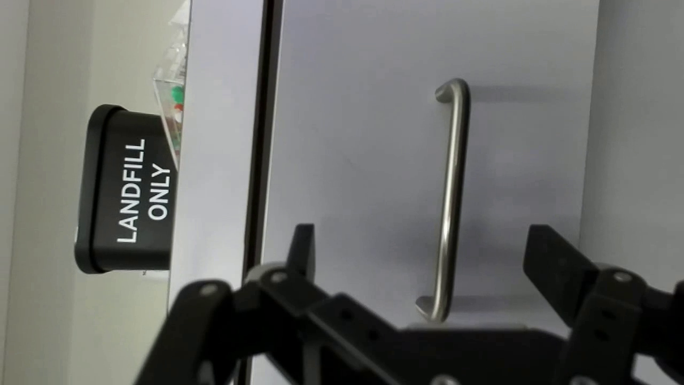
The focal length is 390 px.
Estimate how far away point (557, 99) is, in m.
0.189
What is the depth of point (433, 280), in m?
0.186
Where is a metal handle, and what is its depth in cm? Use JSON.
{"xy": [457, 97], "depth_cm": 15.9}
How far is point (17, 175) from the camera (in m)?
0.785
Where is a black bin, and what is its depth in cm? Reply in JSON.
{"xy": [126, 203], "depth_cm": 42.2}
